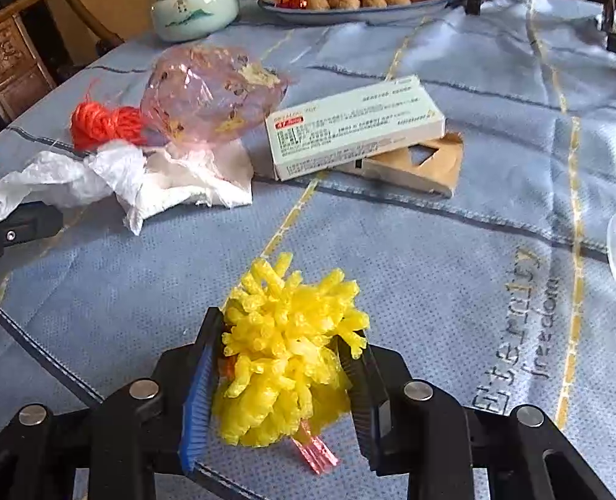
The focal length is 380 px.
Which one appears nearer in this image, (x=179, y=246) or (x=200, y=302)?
(x=200, y=302)

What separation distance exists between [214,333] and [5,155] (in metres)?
0.44

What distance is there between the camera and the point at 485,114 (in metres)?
0.25

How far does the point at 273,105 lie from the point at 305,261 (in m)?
0.10

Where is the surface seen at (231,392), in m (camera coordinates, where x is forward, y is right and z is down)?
(0.088, -0.018, 0.036)

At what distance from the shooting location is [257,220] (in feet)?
0.69

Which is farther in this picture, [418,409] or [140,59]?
[140,59]

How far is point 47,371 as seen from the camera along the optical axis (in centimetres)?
16.1

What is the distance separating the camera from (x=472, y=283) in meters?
0.17

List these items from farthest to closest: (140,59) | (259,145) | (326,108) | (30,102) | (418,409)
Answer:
(30,102) → (140,59) → (259,145) → (326,108) → (418,409)

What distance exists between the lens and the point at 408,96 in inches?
8.38

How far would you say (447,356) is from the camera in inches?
5.75

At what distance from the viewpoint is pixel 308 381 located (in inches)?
3.66

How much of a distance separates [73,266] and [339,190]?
17.2 cm

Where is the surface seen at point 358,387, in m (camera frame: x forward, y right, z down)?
(0.089, 0.013, 0.034)

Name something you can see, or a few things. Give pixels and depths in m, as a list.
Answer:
- napkin (188, 186): 0.208 m
- flattened brown carton (417, 167): 0.218 m
- white bag (59, 180): 0.191 m
- pink wrapper (213, 99): 0.192 m
- yellow pompom (287, 353): 0.092 m

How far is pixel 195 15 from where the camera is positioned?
435 mm

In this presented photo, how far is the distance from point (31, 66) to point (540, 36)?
1.11 meters
